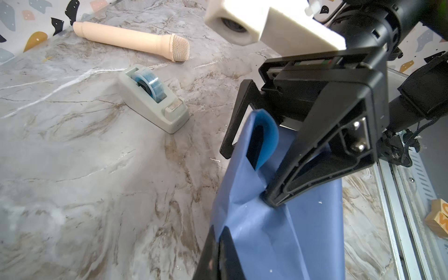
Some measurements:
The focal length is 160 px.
Pointing the TCP at the beige toy microphone at [168, 46] means moving it in the image up.
The camera's distance to the beige toy microphone at [168, 46] comes out to 0.32m.
With respect to the gripper tips, the lateral displacement of the beige toy microphone at [168, 46] is 0.10m to the left.
